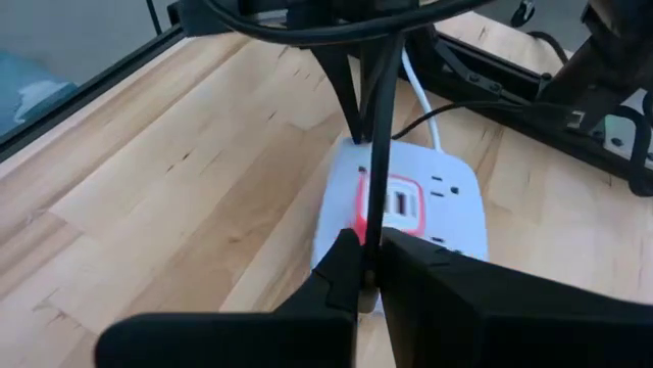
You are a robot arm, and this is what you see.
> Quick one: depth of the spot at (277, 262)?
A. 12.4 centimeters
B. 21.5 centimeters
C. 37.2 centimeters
B.
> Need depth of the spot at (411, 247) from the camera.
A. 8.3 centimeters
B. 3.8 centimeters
A.
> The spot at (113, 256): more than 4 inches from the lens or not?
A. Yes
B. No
A.
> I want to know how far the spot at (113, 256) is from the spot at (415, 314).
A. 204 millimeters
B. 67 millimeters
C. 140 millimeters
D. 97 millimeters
A.
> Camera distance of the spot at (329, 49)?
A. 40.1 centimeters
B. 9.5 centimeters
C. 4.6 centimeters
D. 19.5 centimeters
D.
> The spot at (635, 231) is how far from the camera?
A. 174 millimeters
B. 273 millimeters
B.
